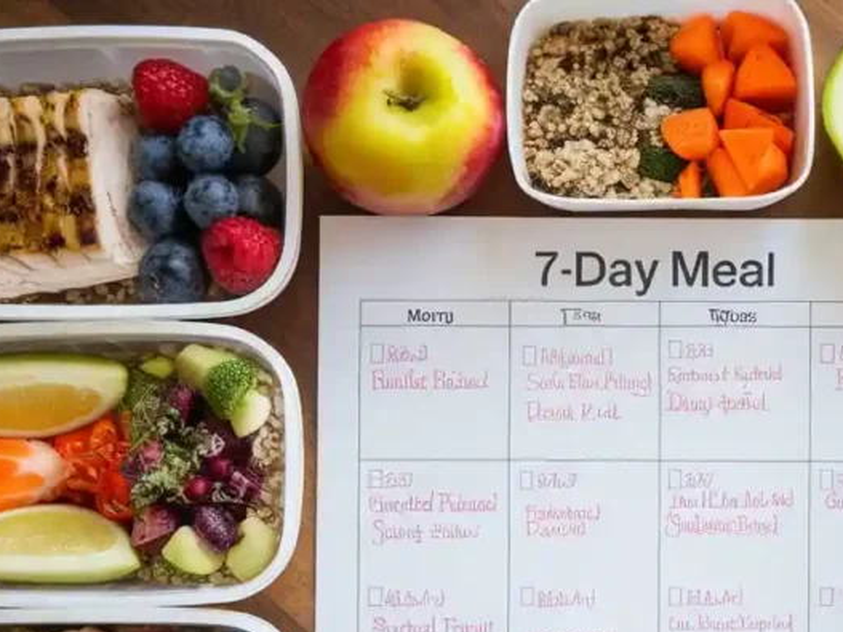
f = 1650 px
the red apple at (402,119) span across = 78 millimetres
